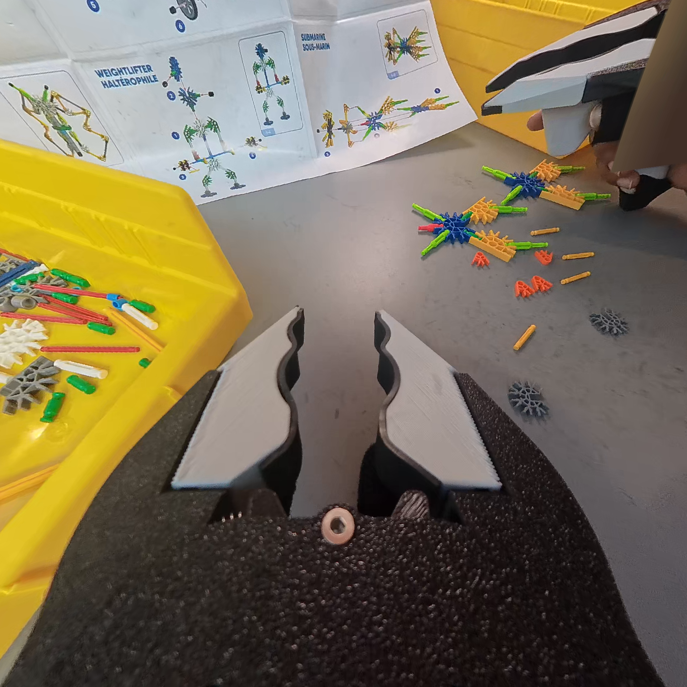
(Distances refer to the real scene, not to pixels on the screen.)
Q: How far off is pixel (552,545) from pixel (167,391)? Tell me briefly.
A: About 14.4 centimetres apart.
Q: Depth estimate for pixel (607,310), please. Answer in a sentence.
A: It's roughly 21.2 centimetres from the lens.
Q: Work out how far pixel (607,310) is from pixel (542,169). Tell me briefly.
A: Estimated: 18.6 centimetres.
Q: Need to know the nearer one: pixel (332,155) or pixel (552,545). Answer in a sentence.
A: That would be pixel (552,545).
